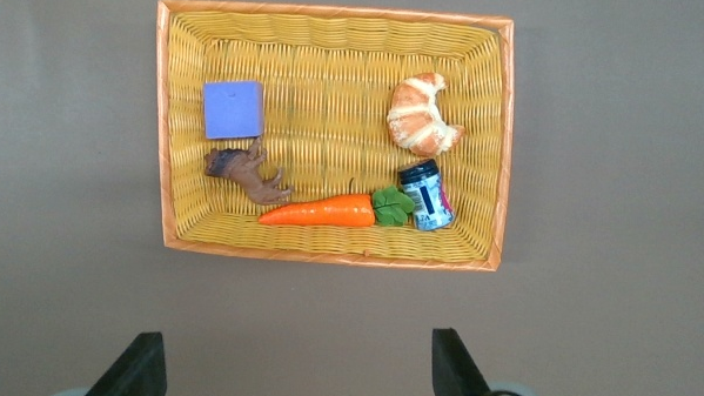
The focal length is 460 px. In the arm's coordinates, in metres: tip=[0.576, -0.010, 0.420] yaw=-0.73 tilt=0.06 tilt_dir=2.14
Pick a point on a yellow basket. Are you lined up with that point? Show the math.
Yellow basket: pixel (329, 64)
Spot straight below the gripper: (339, 186)
Offset right in the picture ≈ -0.009 m
Offset up in the picture ≈ 0.151 m
Picture right, in the arm's axes = (cos(yaw), sin(yaw)) = (cos(-0.73), sin(-0.73)) = (0.745, -0.667)
Picture up, in the arm's axes = (-sin(yaw), cos(yaw)) = (0.667, 0.745)
Move = offset right · picture right + offset up · picture up = -0.009 · (0.745, -0.667) + 0.151 · (0.667, 0.745) = (0.094, 0.118) m
Target = tip + move = (0.576, -0.010) + (0.094, 0.118) = (0.670, 0.108) m
Distance to move = √(0.094² + 0.118²) = 0.151 m
Lined up (within 0.02 m)? 0.151 ≥ 0.02, so no
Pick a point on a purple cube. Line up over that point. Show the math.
Purple cube: pixel (232, 103)
Spot straight below the gripper: (339, 186)
Offset right in the picture ≈ -0.115 m
Offset up in the picture ≈ 0.101 m
Picture right, in the arm's axes = (cos(yaw), sin(yaw)) = (cos(-0.73), sin(-0.73)) = (0.745, -0.667)
Picture up, in the arm's axes = (-sin(yaw), cos(yaw)) = (0.667, 0.745)
Move = offset right · picture right + offset up · picture up = -0.115 · (0.745, -0.667) + 0.101 · (0.667, 0.745) = (-0.018, 0.152) m
Target = tip + move = (0.576, -0.010) + (-0.018, 0.152) = (0.558, 0.142) m
Distance to move = √((-0.018)² + 0.152²) = 0.153 m
Already lined up (within 0.02 m)? 0.153 ≥ 0.02, so no
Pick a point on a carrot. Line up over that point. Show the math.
Carrot: pixel (344, 209)
Spot straight below the gripper: (339, 186)
Offset right in the picture ≈ 0.008 m
Offset up in the picture ≈ -0.025 m
Picture right, in the arm's axes = (cos(yaw), sin(yaw)) = (cos(-0.73), sin(-0.73)) = (0.745, -0.667)
Picture up, in the arm's axes = (-sin(yaw), cos(yaw)) = (0.667, 0.745)
Move = offset right · picture right + offset up · picture up = 0.008 · (0.745, -0.667) + (-0.025) · (0.667, 0.745) = (-0.011, -0.024) m
Target = tip + move = (0.576, -0.010) + (-0.011, -0.024) = (0.565, -0.034) m
Distance to move = √((-0.011)² + (-0.024)²) = 0.026 m
Already lined up (within 0.02 m)? 0.026 ≥ 0.02, so no
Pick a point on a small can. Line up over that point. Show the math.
Small can: pixel (420, 178)
Spot straight below the gripper: (339, 186)
Offset right in the picture ≈ 0.096 m
Offset up in the picture ≈ 0.015 m
Picture right, in the arm's axes = (cos(yaw), sin(yaw)) = (cos(-0.73), sin(-0.73)) = (0.745, -0.667)
Picture up, in the arm's axes = (-sin(yaw), cos(yaw)) = (0.667, 0.745)
Move = offset right · picture right + offset up · picture up = 0.096 · (0.745, -0.667) + 0.015 · (0.667, 0.745) = (0.082, -0.053) m
Target = tip + move = (0.576, -0.010) + (0.082, -0.053) = (0.658, -0.063) m
Distance to move = √(0.082² + (-0.053)²) = 0.098 m
Already lined up (within 0.02 m)? 0.098 ≥ 0.02, so no
